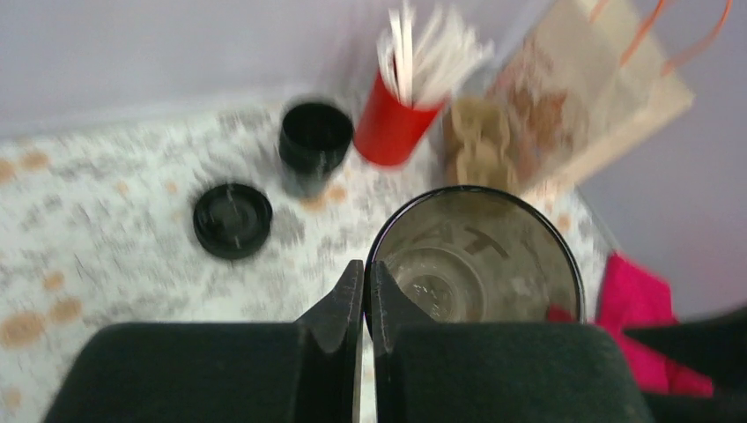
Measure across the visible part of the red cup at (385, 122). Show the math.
True size ~ 9.3 cm
Endpoints: (364, 112), (420, 139)
Size in pixels = sqrt((420 - 364)**2 + (139 - 112)**2) = 62 px
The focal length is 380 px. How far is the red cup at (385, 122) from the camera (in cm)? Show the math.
Depth = focal length * true size / size in pixels = 380 * 9.3 / 62 = 57.0 cm
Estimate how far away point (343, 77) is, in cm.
67.8
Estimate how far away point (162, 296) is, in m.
0.453
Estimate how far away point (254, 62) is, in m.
0.560
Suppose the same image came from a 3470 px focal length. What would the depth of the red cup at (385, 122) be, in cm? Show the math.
Depth = focal length * true size / size in pixels = 3470 * 9.3 / 62 = 520.5 cm
